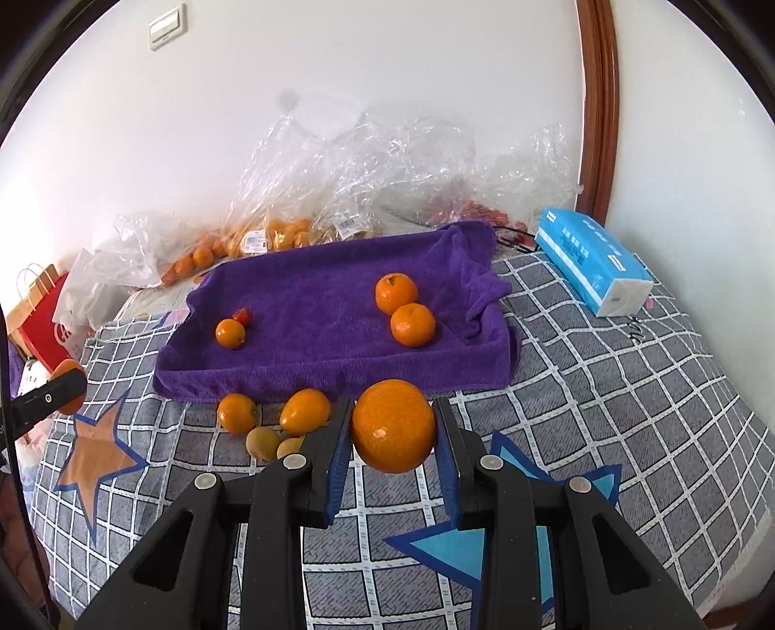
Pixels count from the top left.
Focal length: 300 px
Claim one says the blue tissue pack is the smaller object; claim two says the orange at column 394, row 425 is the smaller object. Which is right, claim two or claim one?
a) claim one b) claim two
b)
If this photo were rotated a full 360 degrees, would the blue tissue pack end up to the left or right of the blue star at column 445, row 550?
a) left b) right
b)
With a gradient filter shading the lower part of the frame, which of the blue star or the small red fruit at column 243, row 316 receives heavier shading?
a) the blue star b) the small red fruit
a)
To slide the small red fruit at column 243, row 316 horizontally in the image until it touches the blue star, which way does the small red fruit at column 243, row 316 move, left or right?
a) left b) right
b)
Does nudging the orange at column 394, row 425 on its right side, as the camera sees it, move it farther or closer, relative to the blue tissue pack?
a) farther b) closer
a)
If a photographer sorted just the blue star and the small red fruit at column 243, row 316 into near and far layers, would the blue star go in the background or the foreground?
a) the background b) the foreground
b)
